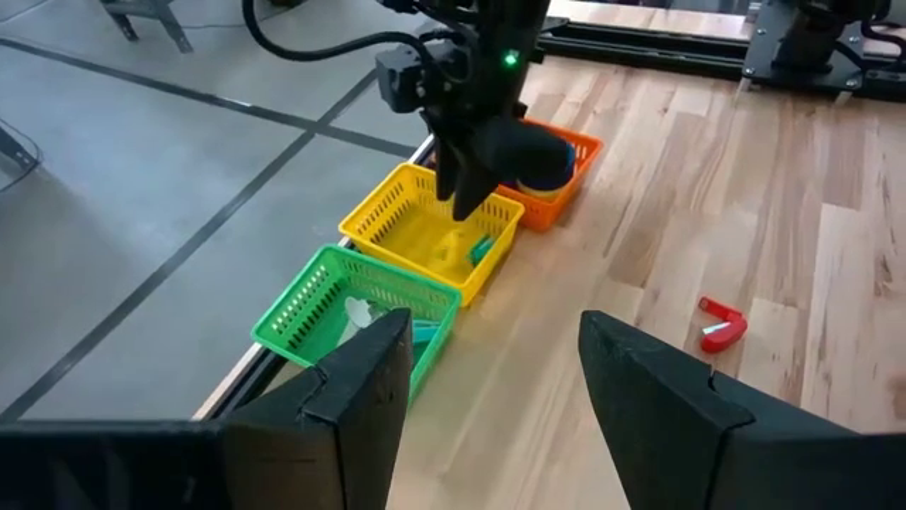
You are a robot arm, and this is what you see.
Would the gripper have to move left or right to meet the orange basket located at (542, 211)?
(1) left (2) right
(2) right
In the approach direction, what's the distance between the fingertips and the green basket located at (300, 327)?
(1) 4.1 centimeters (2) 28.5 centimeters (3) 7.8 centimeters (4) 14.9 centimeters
(2) 28.5 centimeters
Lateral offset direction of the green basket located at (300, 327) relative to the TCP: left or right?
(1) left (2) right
(1) left
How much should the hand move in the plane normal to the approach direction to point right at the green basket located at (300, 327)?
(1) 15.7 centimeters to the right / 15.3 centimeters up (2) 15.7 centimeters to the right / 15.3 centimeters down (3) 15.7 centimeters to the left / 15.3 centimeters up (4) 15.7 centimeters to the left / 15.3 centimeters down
(4) 15.7 centimeters to the left / 15.3 centimeters down
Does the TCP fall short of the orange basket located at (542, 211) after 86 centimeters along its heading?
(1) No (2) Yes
(1) No
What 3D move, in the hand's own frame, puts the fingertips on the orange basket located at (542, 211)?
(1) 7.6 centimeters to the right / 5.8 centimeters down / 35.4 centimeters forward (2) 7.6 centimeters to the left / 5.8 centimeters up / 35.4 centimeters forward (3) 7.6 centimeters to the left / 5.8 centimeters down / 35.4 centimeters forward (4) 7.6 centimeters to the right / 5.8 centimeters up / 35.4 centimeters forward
(1) 7.6 centimeters to the right / 5.8 centimeters down / 35.4 centimeters forward
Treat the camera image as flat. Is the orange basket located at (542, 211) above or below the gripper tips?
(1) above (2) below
(1) above
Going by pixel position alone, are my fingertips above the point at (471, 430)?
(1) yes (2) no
(1) yes
